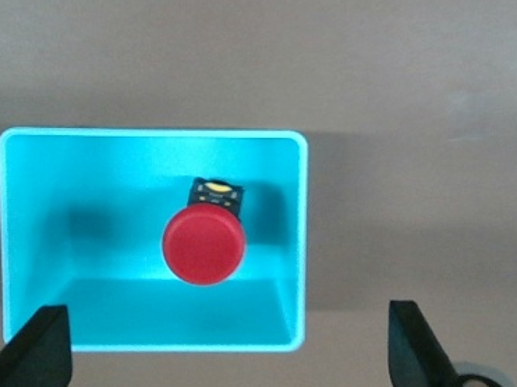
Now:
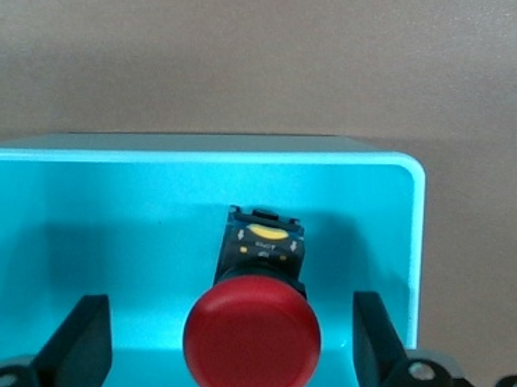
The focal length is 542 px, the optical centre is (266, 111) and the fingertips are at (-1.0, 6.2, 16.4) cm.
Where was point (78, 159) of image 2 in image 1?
[99, 134]
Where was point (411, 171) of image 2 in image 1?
[298, 142]
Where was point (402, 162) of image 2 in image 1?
[292, 135]
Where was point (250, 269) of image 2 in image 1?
[203, 203]
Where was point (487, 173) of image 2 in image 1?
[371, 155]
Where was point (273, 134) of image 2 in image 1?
[224, 126]
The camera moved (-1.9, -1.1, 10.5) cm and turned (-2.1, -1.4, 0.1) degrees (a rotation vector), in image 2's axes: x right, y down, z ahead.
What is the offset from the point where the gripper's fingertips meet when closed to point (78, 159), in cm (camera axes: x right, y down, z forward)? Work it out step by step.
In image 1: (99, 134)
Lens distortion: small
Corrected for the turn = (99, 134) rotated by (2.1, 1.4, -0.1) degrees = (114, 114)
Shift in y = 114 - 159 = -45 px
Pixels from centre = 114 - 111 = 3 px
Depth = (focal length × move down - pixels from centre × move ahead) / shift = (542 × (-1.1) - 3 × 10.5) / (-45) = (-596.2 - 31.5) / (-45) = -627.7 / (-45) = 13.9 cm
Right of the camera = (x - centre x) × depth / focal length = (78 - 266) × 13.9 / 542 = -4.8 cm
Down from the camera = (y - centre y) × depth / focal length = (159 - 111) × 13.9 / 542 = 1.2 cm
From the fingertips = (right, down, depth) - fingertips = (-4.8, 1.2, 13.9) - (-1.0, 6.2, 16.4) = (-3.8, -5.0, -2.5) cm
Between the fingers? no
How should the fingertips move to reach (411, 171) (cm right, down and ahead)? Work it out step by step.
In image 1: (298, 142)
Lens distortion: small
Corrected for the turn = (298, 142) rotated by (2.1, 1.4, -0.1) degrees = (311, 122)
Shift in x = 311 - 411 = -100 px
Pixels from centre = 311 - 266 = 45 px
Depth = (focal length × move right - pixels from centre × move ahead) / shift = (542 × (-1.9) - 45 × 10.5) / (-100) = (-1029.8 - 472.5) / (-100) = -1502.3 / (-100) = 15.0 cm
Right of the camera = (x - centre x) × depth / focal length = (411 - 266) × 15.0 / 542 = 4.0 cm
Down from the camera = (y - centre y) × depth / focal length = (171 - 111) × 15.0 / 542 = 1.7 cm
From the fingertips = (right, down, depth) - fingertips = (4.0, 1.7, 15.0) - (-1.0, 6.2, 16.4) = (5.0, -4.5, -1.4) cm
Between the fingers? no
